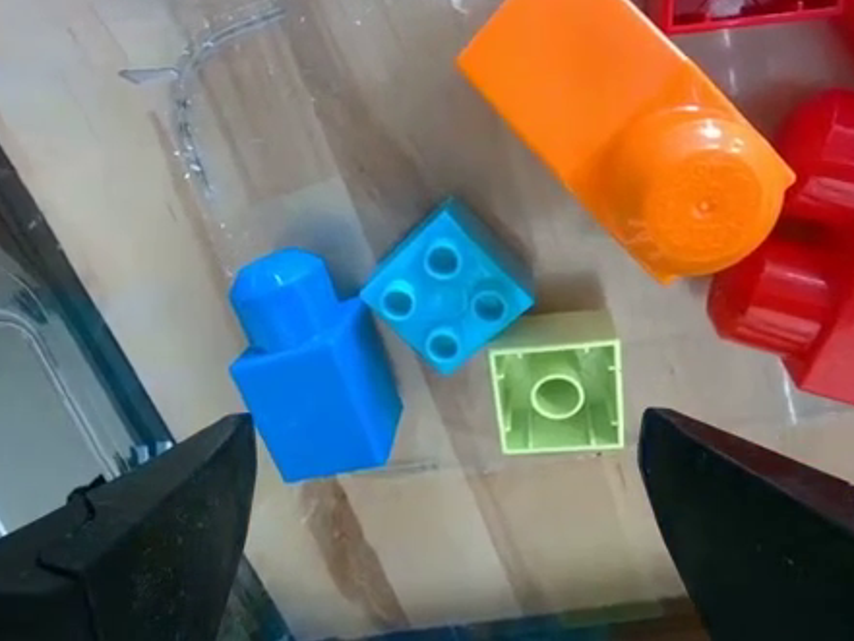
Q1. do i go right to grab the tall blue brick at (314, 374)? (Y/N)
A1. N

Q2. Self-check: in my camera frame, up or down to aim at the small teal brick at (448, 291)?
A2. up

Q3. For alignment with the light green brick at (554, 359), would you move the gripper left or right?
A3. right

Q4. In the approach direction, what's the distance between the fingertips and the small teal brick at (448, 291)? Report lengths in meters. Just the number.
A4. 0.057

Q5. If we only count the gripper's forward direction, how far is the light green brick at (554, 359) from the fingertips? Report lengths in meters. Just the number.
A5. 0.055

